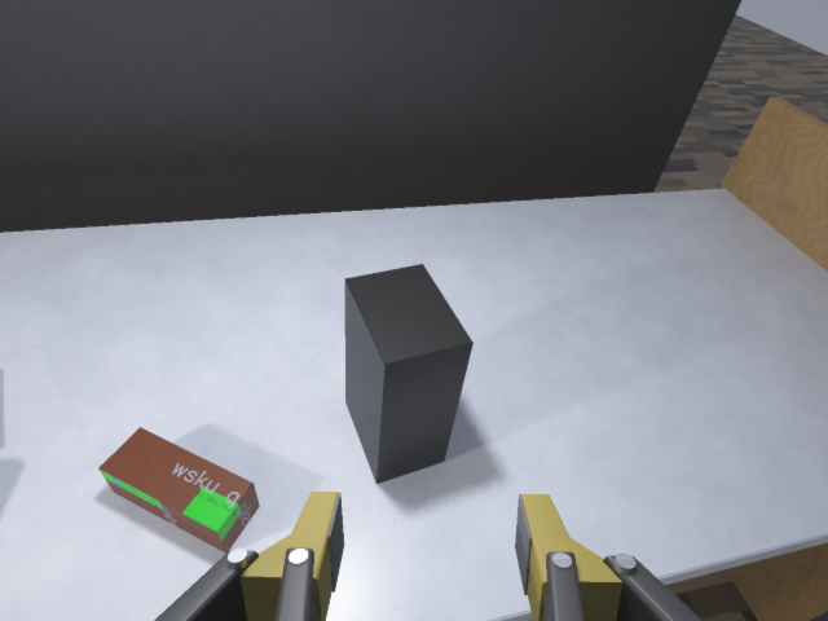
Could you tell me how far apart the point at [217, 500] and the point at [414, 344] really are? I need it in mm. 208
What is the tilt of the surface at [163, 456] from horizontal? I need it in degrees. 0
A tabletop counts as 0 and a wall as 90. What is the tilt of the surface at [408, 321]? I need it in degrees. 0
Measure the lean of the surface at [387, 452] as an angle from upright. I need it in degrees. 0
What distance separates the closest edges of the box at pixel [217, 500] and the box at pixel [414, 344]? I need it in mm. 105
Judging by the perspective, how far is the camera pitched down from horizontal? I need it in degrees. 44
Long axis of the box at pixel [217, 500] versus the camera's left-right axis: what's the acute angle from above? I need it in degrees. 24
